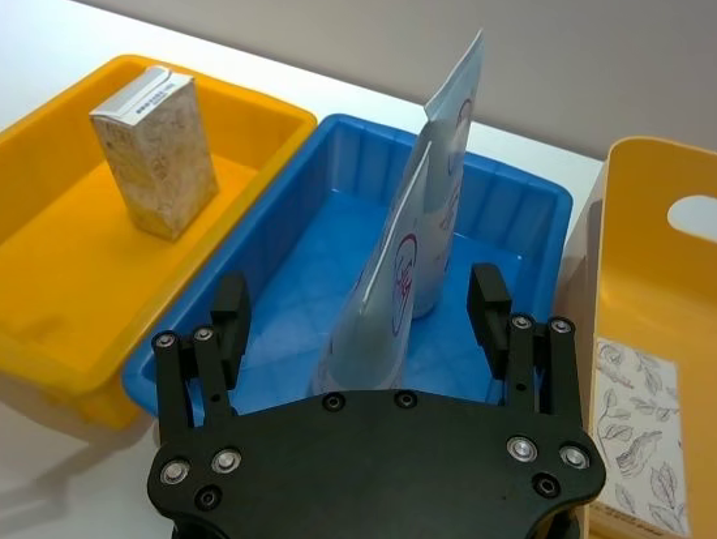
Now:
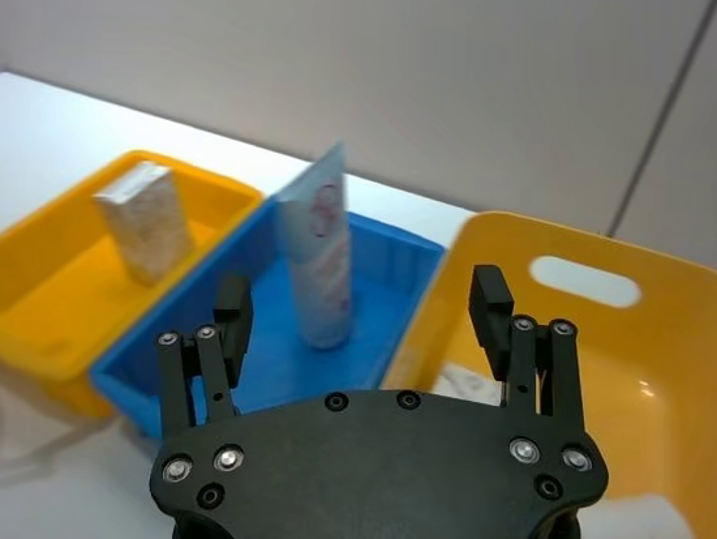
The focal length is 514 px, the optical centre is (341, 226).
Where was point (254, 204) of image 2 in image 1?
[306, 133]
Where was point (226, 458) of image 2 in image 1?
on the gripper
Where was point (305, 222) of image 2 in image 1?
[444, 153]
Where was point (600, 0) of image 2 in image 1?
out of view
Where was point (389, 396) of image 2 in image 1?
on the gripper
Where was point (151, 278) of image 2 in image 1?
[169, 229]
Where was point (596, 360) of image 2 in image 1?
out of view
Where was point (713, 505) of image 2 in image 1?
out of view
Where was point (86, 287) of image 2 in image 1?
[75, 242]
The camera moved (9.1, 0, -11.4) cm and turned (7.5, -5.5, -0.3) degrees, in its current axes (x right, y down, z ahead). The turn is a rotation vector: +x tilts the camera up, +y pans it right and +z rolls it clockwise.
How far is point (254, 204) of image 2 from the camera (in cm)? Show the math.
Same point in image 1: (306, 133)
Lens distortion: small
With the camera's turn undone = (306, 133) rotated by (-7.5, 5.5, 0.3) degrees = (356, 201)
Disparity in x = 356 - 254 = 102 px
Pixels from centre = 356 - 341 = 15 px
Depth = (focal length * move right - pixels from centre * move ahead) / disparity = (514 * 9.1 - 15 * (-11.4)) / 102 = (4677.4 - (-171)) / 102 = 4848.4 / 102 = 47.5 cm
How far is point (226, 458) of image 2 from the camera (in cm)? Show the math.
Same point in image 1: it moves with the camera, so can't triangulate
Depth ~ 10.8 cm
